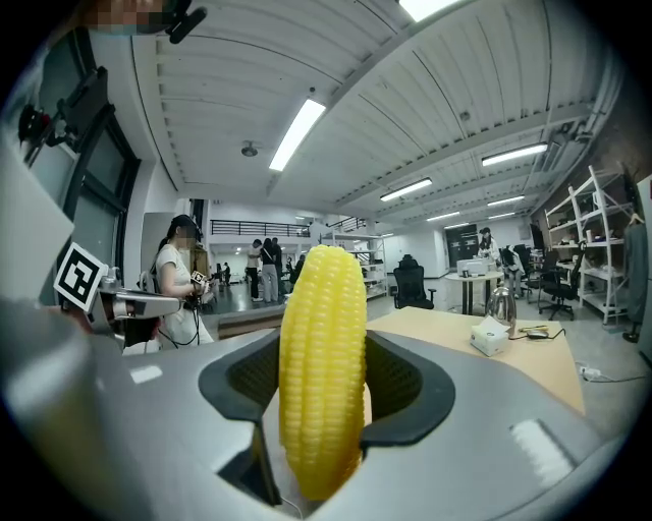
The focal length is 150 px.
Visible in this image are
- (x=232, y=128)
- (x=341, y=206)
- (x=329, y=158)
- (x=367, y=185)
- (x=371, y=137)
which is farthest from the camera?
(x=341, y=206)

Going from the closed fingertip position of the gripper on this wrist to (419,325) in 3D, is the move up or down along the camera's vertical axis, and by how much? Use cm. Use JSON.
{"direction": "down", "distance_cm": 35.0}

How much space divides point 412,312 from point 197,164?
11.278 feet

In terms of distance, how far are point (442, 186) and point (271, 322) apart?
16.426ft

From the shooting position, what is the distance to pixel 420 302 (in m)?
2.095

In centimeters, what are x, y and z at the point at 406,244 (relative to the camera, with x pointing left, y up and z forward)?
(-282.3, 36.3, 514.0)

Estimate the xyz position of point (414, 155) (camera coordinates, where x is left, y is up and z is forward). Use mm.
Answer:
(-1474, 1711, 2161)

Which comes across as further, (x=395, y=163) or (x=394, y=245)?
(x=394, y=245)

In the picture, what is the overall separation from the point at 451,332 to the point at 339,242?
3.425m

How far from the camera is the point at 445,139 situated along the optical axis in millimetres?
1682

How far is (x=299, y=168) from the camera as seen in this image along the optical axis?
2537mm

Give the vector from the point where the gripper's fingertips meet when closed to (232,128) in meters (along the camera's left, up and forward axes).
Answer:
(1.181, 1.630, 1.303)

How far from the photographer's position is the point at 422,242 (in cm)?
479.5

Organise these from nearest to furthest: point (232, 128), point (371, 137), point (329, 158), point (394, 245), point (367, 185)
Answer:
point (232, 128) < point (371, 137) < point (329, 158) < point (367, 185) < point (394, 245)

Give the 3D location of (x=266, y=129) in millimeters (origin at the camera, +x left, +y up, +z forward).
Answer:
(780, 1587, 1551)

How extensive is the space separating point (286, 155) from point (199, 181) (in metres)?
2.109

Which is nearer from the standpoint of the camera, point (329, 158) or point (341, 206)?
point (329, 158)

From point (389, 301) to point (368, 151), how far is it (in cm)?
356.2

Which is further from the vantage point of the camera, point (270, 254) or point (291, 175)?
point (270, 254)

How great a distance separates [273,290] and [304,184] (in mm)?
2600

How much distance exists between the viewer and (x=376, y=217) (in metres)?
5.011

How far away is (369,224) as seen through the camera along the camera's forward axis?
5.000 meters

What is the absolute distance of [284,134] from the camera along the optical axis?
1351 mm

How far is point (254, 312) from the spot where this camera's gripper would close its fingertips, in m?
3.329

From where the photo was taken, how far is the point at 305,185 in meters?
3.164

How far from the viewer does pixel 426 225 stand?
4658mm

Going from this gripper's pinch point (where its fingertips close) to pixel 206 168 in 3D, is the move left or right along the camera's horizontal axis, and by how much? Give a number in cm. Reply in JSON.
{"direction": "left", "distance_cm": 206.9}
